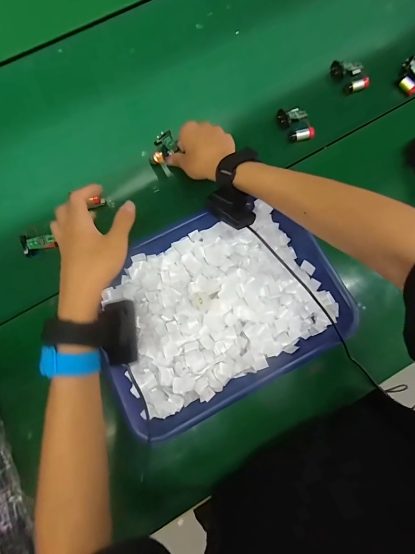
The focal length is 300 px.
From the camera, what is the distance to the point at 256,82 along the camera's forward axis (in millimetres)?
646

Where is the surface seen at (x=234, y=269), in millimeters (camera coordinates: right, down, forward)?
(39, -11, 439)

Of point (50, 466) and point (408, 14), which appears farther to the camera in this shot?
point (408, 14)

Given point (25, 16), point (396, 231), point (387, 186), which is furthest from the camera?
point (25, 16)

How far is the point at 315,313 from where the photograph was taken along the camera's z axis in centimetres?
42.8

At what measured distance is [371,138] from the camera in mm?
519

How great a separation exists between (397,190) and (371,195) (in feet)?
0.937

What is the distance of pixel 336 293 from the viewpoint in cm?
42.1

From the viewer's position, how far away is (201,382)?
40.5cm

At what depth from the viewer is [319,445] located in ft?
1.334

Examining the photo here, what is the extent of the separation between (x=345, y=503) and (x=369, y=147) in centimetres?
54.0

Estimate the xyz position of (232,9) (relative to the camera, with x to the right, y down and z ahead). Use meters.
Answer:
(0.050, -0.537, 0.611)

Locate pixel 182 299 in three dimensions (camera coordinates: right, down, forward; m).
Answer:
(-0.036, 0.032, 0.430)

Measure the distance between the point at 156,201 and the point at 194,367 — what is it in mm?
256

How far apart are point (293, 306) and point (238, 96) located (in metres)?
0.510

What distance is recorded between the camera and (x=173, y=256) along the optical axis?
0.446 meters

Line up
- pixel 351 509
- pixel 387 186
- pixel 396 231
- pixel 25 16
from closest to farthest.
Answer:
pixel 396 231 < pixel 351 509 < pixel 387 186 < pixel 25 16

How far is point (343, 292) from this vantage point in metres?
0.417

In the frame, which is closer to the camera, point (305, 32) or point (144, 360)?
point (144, 360)

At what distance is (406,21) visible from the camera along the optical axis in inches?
21.45

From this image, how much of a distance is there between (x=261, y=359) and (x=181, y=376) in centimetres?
11.1

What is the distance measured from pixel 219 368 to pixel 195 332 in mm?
59

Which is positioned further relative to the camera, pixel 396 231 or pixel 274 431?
pixel 274 431
